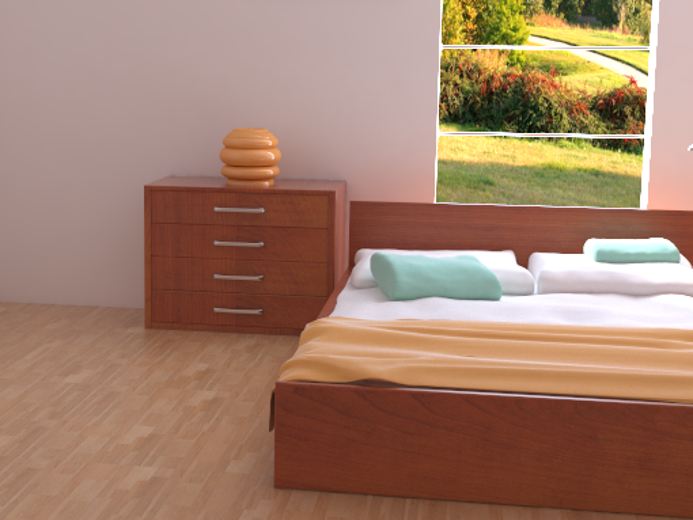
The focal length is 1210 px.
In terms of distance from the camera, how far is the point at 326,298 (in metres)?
5.03

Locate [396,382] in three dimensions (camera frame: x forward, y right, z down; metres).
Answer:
(3.22, 0.13, 0.32)

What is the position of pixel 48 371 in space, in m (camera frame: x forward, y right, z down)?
(4.40, -1.11, 0.41)

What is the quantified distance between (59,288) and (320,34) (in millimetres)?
1694

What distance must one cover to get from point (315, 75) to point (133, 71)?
0.83 m

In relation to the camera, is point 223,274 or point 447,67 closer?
point 223,274

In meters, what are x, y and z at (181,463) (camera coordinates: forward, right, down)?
(3.44, -0.47, 0.59)

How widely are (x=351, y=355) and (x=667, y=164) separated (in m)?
2.31

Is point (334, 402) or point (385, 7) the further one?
point (385, 7)

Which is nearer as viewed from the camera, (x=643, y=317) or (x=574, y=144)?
(x=643, y=317)

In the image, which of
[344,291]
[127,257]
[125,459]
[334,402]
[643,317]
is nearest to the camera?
[334,402]

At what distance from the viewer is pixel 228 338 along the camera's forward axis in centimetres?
499

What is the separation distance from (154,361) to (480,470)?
5.77 ft

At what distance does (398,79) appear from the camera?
5.26 meters

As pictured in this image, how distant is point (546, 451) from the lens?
318cm

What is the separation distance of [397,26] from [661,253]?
1.49 metres

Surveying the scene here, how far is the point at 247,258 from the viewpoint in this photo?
5042mm

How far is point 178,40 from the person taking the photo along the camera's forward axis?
5.33 meters

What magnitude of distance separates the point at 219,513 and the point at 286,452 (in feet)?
0.89

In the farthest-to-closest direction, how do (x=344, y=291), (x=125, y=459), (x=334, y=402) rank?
(x=344, y=291) → (x=125, y=459) → (x=334, y=402)

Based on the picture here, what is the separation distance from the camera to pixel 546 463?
3.19 m

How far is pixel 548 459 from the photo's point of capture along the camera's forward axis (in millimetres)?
3183

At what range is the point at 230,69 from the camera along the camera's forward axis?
5330 mm
